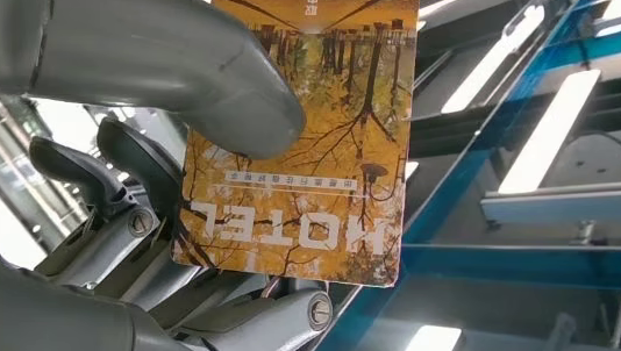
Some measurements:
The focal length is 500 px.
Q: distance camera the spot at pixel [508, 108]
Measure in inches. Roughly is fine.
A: 149 in
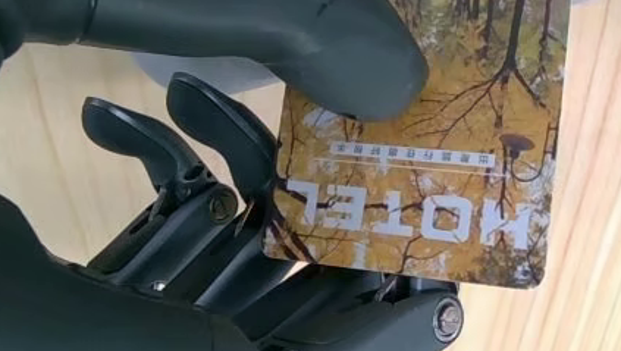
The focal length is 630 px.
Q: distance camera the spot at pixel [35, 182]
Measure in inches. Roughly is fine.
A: 8 in
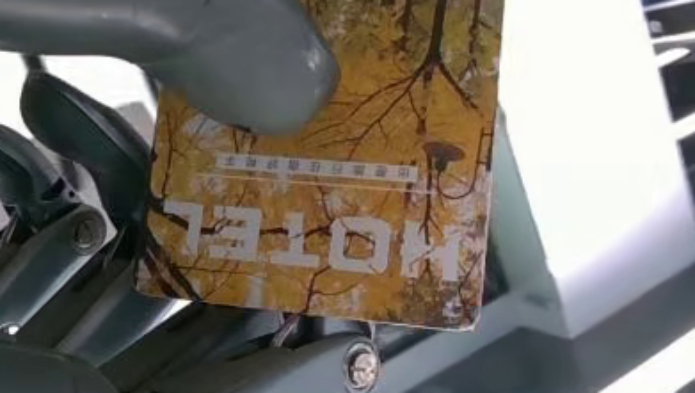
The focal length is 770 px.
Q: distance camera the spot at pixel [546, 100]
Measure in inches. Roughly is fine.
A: 138 in
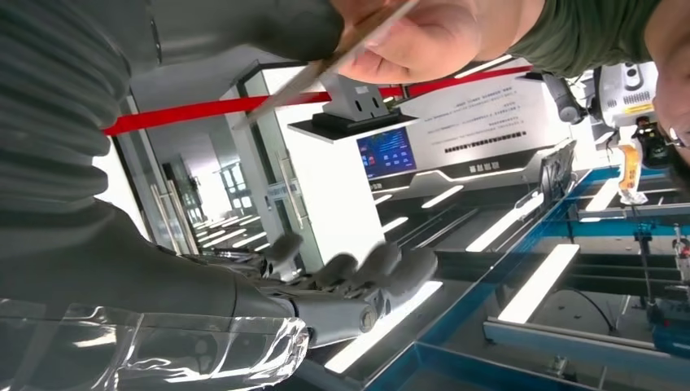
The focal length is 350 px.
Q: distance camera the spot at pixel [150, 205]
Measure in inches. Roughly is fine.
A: 116 in
